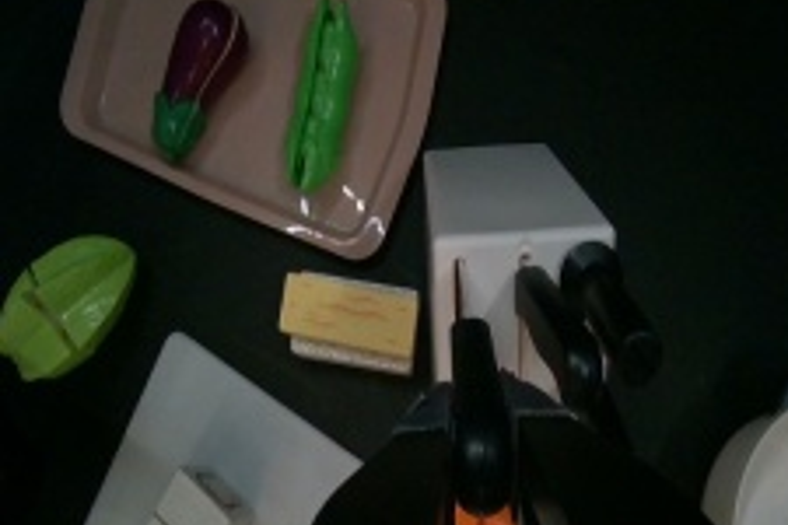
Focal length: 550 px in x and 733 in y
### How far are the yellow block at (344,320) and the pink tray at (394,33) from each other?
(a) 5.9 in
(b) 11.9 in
a

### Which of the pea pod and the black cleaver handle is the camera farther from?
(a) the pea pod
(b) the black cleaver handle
a

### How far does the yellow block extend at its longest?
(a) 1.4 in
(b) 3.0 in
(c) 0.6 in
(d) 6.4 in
b

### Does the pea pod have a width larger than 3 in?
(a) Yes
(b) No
b

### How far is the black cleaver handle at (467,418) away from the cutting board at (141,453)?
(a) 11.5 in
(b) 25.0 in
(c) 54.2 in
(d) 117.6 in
a

